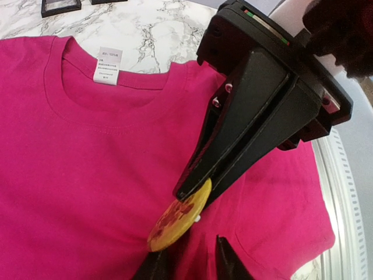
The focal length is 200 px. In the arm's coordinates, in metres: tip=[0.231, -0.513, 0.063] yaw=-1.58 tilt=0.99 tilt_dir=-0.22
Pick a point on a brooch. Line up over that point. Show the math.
Brooch: pixel (175, 220)
Where the gripper would land: (175, 246)
Error right in the image ≈ -0.013 m
Error up in the image ≈ 0.012 m
Image right, in the arm's axes = (cos(yaw), sin(yaw)) = (cos(-1.58), sin(-1.58)) = (-0.009, -1.000)
Image up, in the arm's axes = (-sin(yaw), cos(yaw)) = (1.000, -0.009)
Move = error right * image right + error up * image up = -0.013 * (-0.009, -1.000) + 0.012 * (1.000, -0.009) = (0.012, 0.013) m
New position = tip + move = (0.231, -0.513) + (0.012, 0.013) = (0.243, -0.500) m
Distance to move = sqrt(0.012^2 + 0.013^2) = 0.018 m
Lined up to begin with (within 0.02 m)? 0.018 < 0.02, so yes
